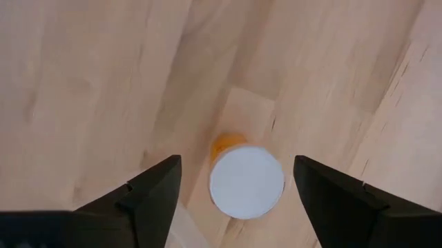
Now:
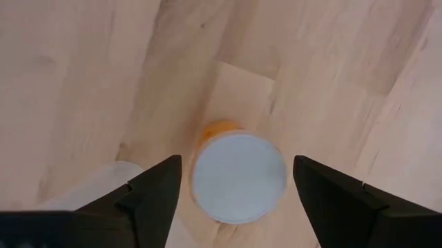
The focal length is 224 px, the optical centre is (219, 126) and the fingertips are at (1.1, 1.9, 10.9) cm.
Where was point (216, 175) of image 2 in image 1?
[229, 178]
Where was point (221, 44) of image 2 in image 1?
[230, 71]
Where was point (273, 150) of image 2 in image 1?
[274, 160]
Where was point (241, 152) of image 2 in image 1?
[248, 161]
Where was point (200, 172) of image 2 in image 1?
[216, 178]
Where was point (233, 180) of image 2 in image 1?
[242, 183]
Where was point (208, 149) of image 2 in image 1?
[220, 157]
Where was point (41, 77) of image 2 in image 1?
[80, 97]
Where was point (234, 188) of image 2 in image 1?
[243, 189]
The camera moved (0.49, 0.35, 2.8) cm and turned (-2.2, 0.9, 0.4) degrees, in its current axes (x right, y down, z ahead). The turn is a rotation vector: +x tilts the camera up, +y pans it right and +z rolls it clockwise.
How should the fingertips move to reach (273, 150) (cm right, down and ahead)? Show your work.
Match in image 1: (274, 160)
Lens distortion: small
With the camera's turn undone = (274, 160) rotated by (2.2, -0.9, -0.4) degrees = (270, 151)
Parallax in x = 270 − 273 = -3 px, too small to triangulate
Depth by eye ≈ 10.3 cm
Right of the camera = (x − centre x) × depth / focal length = (273 − 219) × 10.3 / 224 = 2.5 cm
Down from the camera = (y − centre y) × depth / focal length = (150 − 126) × 10.3 / 224 = 1.1 cm
Offset = (right, down, depth) − fingertips = (2.5, 1.1, 10.3) − (1.1, 1.9, 10.9) = (1.4, -0.8, -0.6) cm
Between the fingers? yes
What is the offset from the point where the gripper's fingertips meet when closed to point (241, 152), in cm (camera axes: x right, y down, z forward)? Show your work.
Match in image 1: (248, 161)
Lens distortion: small
With the camera's turn undone = (248, 161) rotated by (2.2, -0.9, -0.4) degrees = (244, 152)
Parallax in x = 244 − 241 = 3 px, too small to triangulate
Depth by eye ≈ 10.1 cm
Right of the camera = (x − centre x) × depth / focal length = (241 − 219) × 10.1 / 224 = 1.0 cm
Down from the camera = (y − centre y) × depth / focal length = (152 − 126) × 10.1 / 224 = 1.2 cm
Offset = (right, down, depth) − fingertips = (1.0, 1.2, 10.1) − (1.1, 1.9, 10.9) = (-0.1, -0.7, -0.8) cm
Between the fingers? yes
